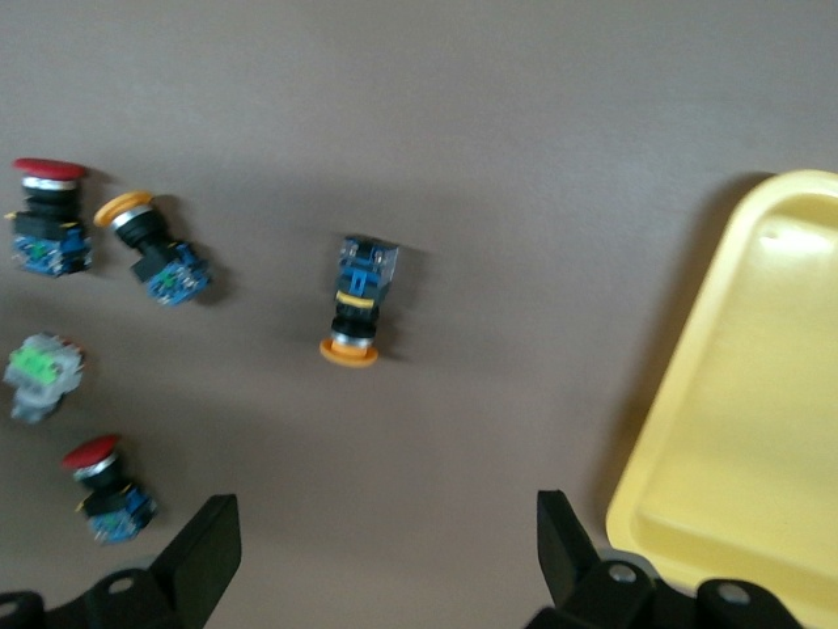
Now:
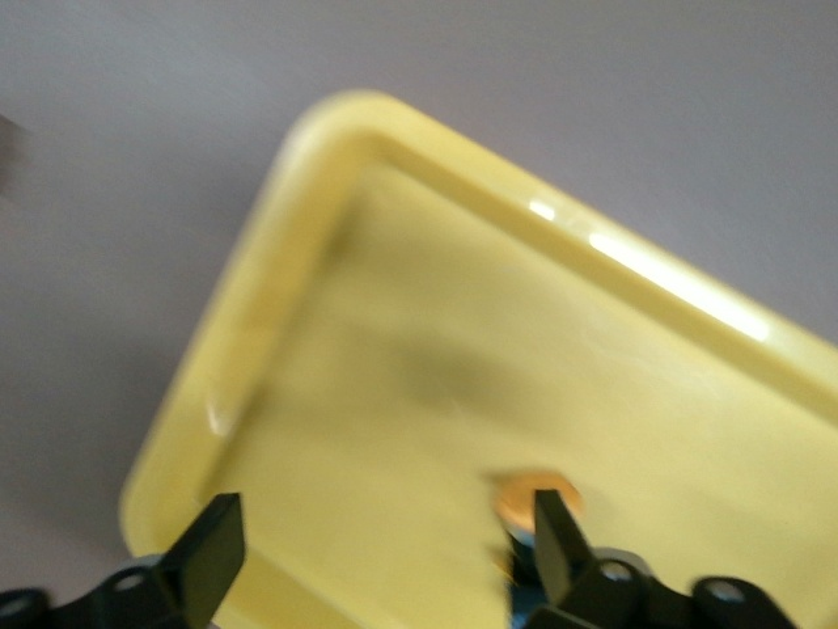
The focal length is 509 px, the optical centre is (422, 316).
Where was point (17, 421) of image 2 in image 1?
[466, 483]
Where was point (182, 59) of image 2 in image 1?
[587, 173]
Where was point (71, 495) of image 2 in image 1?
[523, 528]
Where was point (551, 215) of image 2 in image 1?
out of view
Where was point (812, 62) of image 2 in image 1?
out of view
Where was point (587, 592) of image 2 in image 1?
on the gripper
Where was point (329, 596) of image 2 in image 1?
[766, 548]
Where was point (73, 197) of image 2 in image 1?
[499, 298]
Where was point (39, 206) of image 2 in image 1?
[467, 312]
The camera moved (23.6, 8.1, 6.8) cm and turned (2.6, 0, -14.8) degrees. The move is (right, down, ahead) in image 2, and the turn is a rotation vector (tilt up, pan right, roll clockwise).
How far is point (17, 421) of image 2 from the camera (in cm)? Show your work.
In image 1: (466, 483)
Lens distortion: small
Corrected for the turn = (466, 483) rotated by (-2.6, 0, 14.8) degrees = (419, 515)
Parallax in x = 419 - 17 = 402 px
Pixels from centre = 419 - 422 = -3 px
Depth = (focal length * move right - pixels from centre * move ahead) / parallax = (509 * 23.6 - (-3) * 6.8) / 402 = (12012.4 - (-20.4)) / 402 = 12032.8 / 402 = 29.9 cm
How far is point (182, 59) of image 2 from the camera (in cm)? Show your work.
In image 1: (587, 173)
Lens distortion: small
Corrected for the turn = (587, 173) rotated by (-2.6, 0, 14.8) degrees = (613, 244)
Parallax in x = 613 - 182 = 431 px
Pixels from centre = 613 - 422 = 191 px
Depth = (focal length * move right - pixels from centre * move ahead) / parallax = (509 * 23.6 - 191 * 6.8) / 431 = (12012.4 - 1298.8) / 431 = 10713.6 / 431 = 24.9 cm
